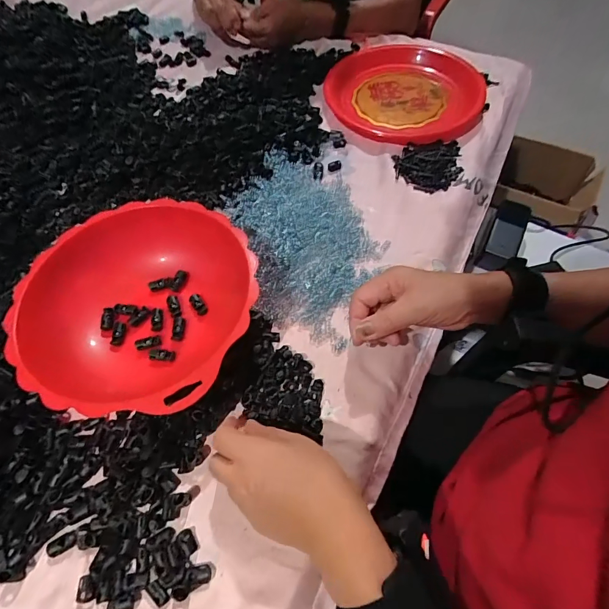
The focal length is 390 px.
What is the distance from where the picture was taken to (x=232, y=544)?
337 mm

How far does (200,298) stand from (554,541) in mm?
404

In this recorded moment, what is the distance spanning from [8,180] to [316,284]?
1.524ft

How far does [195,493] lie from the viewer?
362 millimetres

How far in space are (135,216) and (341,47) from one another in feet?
1.90

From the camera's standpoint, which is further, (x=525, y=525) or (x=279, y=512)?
(x=525, y=525)

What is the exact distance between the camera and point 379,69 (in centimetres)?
71.5

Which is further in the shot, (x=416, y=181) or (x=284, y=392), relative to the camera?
(x=416, y=181)

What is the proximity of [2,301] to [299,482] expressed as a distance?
0.42 meters

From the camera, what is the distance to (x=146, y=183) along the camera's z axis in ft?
1.83

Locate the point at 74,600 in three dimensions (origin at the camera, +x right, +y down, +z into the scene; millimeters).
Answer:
(-193, 248, 322)

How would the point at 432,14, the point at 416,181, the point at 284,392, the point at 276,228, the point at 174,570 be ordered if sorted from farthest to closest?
the point at 432,14 → the point at 416,181 → the point at 276,228 → the point at 284,392 → the point at 174,570

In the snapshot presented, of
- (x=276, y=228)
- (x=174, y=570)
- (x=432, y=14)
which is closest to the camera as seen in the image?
(x=174, y=570)

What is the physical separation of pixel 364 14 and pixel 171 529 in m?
0.93

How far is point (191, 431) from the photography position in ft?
1.25

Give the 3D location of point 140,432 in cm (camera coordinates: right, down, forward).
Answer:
(-15.9, 12.3, 37.2)

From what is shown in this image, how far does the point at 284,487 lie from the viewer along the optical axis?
293 millimetres

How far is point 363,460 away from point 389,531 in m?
0.07

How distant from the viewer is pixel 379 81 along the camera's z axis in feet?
2.30

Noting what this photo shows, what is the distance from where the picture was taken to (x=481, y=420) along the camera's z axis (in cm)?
44.5

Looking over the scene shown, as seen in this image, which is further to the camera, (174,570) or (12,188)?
(12,188)

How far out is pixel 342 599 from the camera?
26.1 centimetres

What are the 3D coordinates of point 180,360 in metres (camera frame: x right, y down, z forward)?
(-0.137, 0.062, 0.426)
